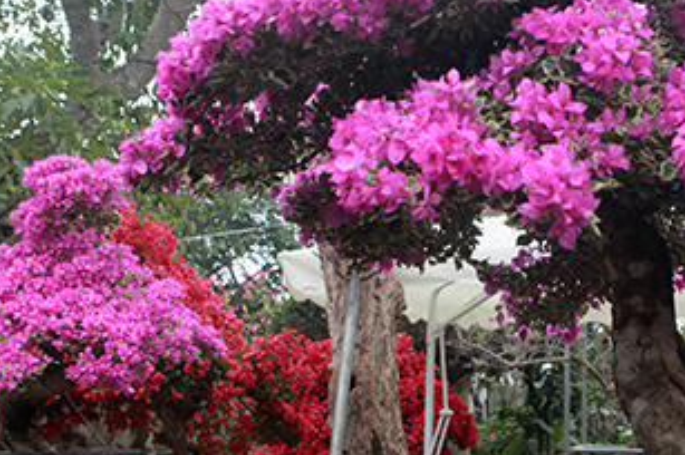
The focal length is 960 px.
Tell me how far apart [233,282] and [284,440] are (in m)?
9.00

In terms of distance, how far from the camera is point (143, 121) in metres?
7.03

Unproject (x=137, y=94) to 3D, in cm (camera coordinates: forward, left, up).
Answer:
(851, 170, 112)

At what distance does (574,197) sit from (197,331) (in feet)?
8.00

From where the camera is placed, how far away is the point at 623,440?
28.9ft

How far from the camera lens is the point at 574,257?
7.60 ft

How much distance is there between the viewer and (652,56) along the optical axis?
1.59 metres

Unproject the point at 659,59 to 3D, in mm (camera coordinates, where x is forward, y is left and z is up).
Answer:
(1665, -563, 302)

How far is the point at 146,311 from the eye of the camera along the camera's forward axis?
344cm

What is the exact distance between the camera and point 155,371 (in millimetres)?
3689

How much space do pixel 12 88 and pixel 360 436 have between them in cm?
277

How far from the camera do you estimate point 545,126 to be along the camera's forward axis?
1496 mm

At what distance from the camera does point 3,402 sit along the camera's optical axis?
3.73 metres

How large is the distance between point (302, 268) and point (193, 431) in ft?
4.28

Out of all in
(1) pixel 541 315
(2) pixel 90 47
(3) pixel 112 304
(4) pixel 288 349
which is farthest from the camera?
(2) pixel 90 47

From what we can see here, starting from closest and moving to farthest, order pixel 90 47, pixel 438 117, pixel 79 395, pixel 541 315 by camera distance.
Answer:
1. pixel 438 117
2. pixel 541 315
3. pixel 79 395
4. pixel 90 47

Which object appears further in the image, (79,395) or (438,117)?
(79,395)

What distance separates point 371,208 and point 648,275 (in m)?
0.77

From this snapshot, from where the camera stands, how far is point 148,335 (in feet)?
11.1

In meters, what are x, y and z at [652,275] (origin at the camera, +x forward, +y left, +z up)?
(1.98, -0.66, -0.10)

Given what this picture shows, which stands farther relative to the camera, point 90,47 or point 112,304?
point 90,47

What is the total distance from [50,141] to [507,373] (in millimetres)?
5803

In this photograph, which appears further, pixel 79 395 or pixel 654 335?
pixel 79 395
